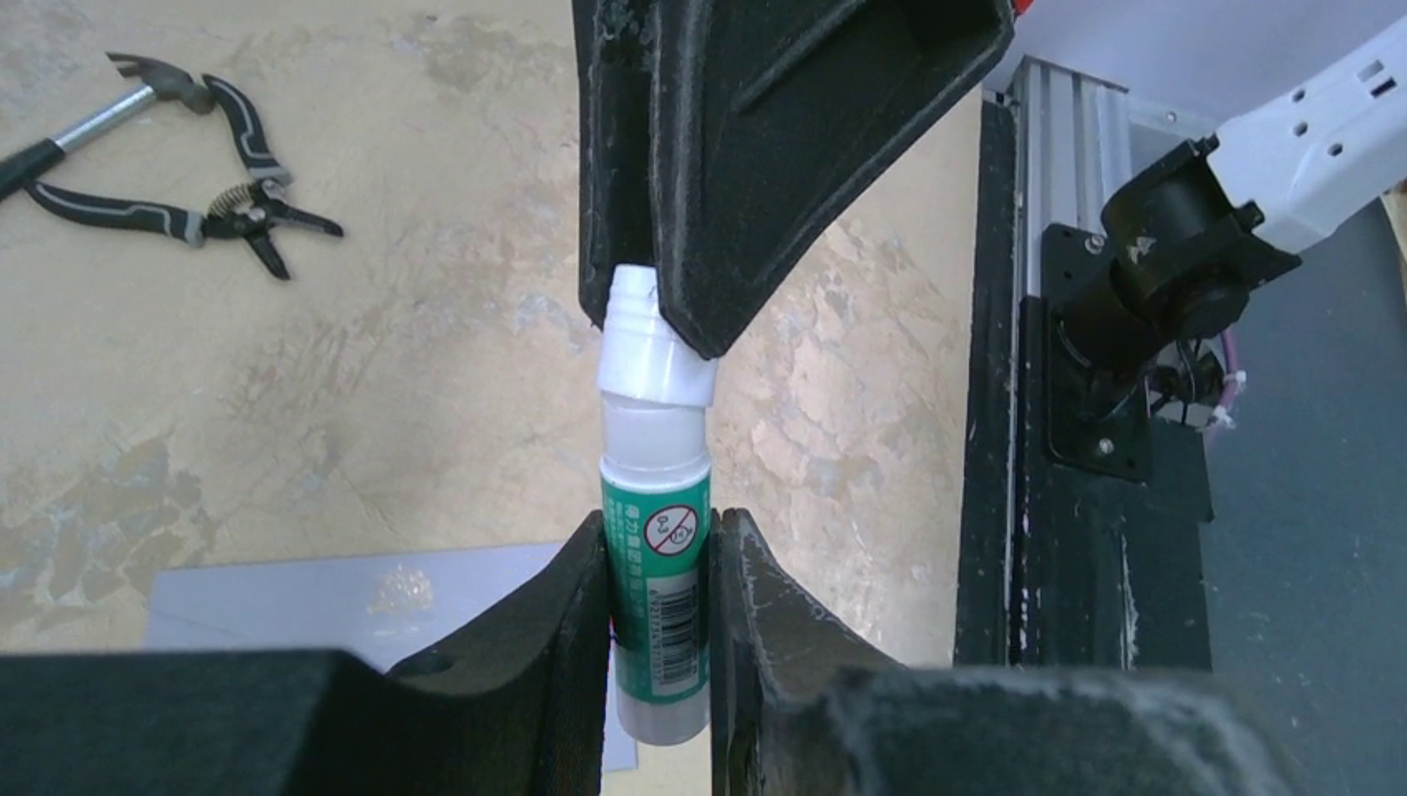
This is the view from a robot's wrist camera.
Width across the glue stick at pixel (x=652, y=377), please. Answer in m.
0.018 meters
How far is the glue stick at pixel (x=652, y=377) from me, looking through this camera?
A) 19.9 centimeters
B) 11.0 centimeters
B
